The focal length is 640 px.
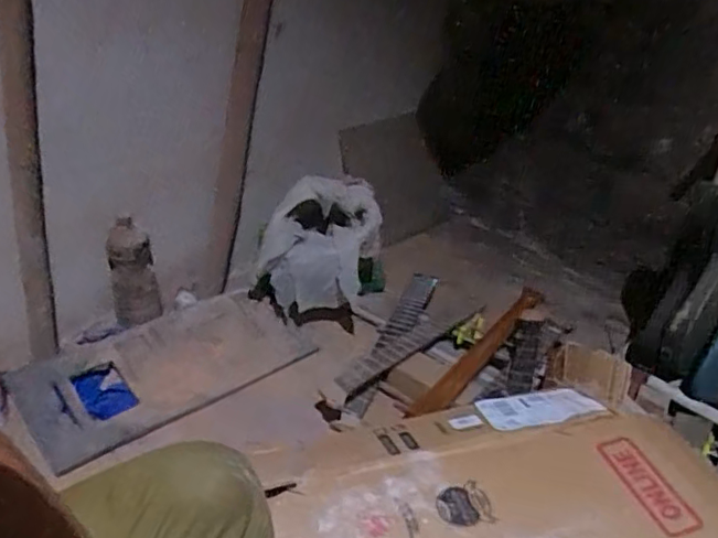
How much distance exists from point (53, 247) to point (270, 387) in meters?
0.564

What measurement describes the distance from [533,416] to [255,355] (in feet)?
2.489

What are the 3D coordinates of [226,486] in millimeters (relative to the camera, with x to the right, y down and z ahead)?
(-108, 177, 518)

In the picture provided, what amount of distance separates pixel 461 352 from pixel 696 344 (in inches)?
18.93

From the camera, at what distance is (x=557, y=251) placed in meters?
1.906

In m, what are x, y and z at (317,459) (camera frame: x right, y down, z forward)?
(-0.050, 0.225, 0.753)

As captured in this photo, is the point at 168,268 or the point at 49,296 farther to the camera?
the point at 168,268

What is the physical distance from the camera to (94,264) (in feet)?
4.592

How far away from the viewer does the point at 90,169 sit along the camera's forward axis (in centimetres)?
136.3

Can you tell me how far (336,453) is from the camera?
0.763 metres

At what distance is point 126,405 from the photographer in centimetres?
129.7

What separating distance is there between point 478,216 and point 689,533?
1439mm

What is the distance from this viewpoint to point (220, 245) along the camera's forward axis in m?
1.577

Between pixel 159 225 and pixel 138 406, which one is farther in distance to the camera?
pixel 159 225

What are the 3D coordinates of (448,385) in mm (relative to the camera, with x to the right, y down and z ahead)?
(187, 243, 1328)

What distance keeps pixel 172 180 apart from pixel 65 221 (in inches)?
11.96

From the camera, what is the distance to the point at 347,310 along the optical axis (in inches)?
61.11

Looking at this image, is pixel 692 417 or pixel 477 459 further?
pixel 692 417

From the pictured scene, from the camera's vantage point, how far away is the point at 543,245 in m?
1.922

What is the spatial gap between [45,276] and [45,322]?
0.328 feet

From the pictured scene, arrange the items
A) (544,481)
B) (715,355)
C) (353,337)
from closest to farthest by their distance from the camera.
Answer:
(544,481)
(715,355)
(353,337)

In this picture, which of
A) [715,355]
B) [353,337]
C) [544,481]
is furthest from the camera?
[353,337]

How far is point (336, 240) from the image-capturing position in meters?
1.428
